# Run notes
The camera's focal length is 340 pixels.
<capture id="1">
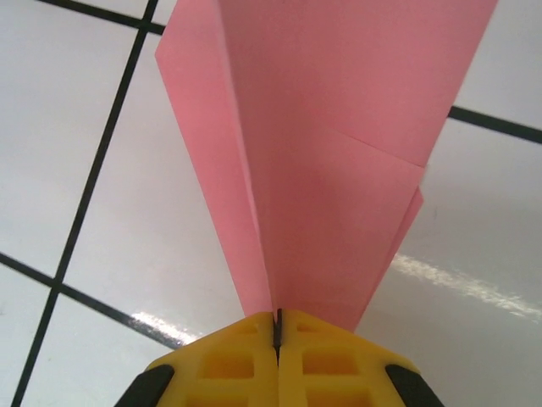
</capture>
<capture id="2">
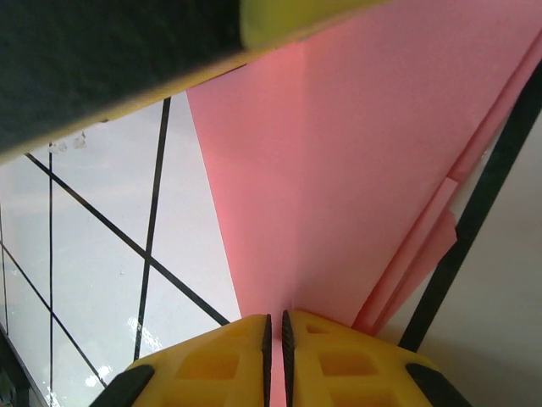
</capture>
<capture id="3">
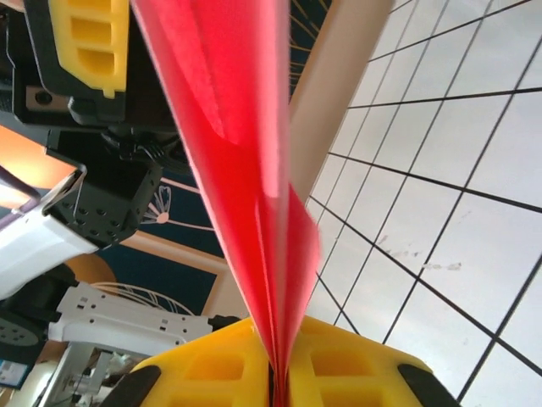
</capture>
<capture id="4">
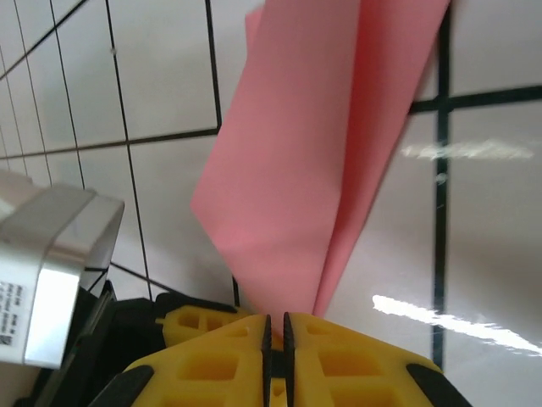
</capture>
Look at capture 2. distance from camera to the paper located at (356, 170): 75 millimetres
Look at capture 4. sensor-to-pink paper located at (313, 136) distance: 124 millimetres
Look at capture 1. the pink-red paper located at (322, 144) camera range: 104 millimetres
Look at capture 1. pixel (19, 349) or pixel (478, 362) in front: pixel (478, 362)
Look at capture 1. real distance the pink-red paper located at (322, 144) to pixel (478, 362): 78 millimetres
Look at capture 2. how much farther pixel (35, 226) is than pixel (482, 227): 156 millimetres
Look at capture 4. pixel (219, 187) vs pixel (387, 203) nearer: pixel (387, 203)
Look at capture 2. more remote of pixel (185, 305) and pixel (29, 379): pixel (29, 379)
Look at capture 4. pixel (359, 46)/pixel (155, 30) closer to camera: pixel (359, 46)
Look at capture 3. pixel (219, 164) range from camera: 59 millimetres
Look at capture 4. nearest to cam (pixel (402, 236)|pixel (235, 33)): pixel (402, 236)
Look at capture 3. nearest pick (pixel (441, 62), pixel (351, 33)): pixel (441, 62)
